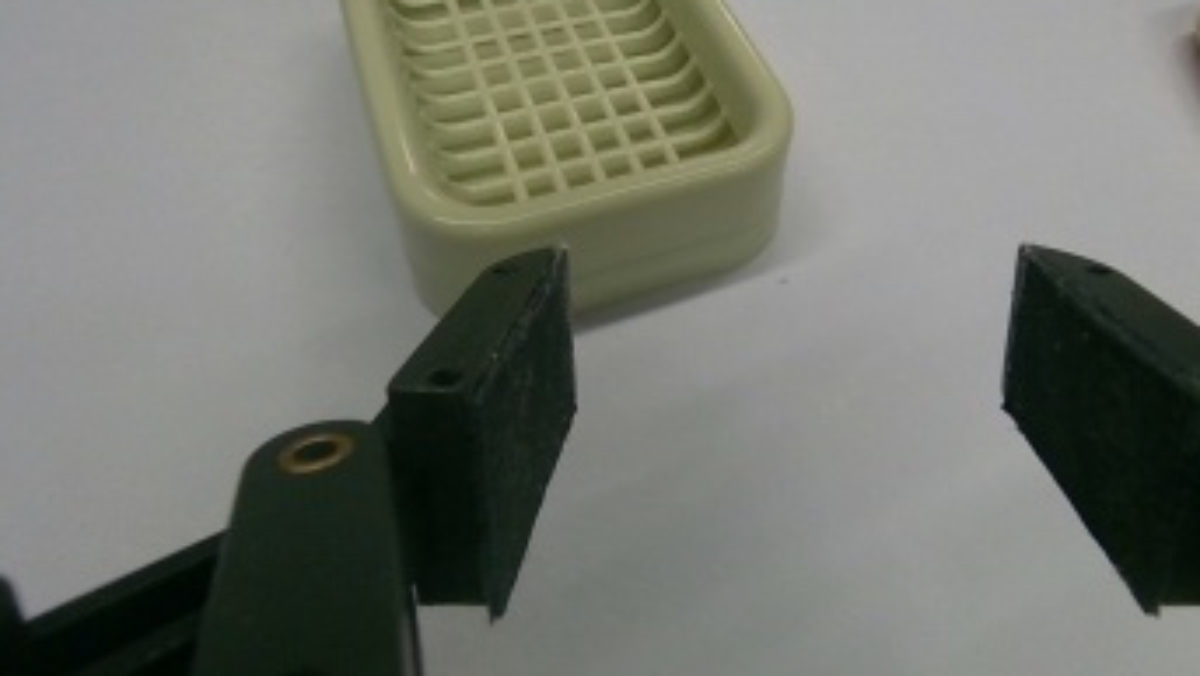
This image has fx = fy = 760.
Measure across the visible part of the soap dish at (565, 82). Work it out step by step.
Real span: about 8.3 cm
Edge pixels: (376, 130), (741, 35)
Apparent span = sqrt((741 - 376)^2 + (130 - 35)^2) = 377 px
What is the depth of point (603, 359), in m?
0.161
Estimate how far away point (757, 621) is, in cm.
13.4
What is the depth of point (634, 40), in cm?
19.8
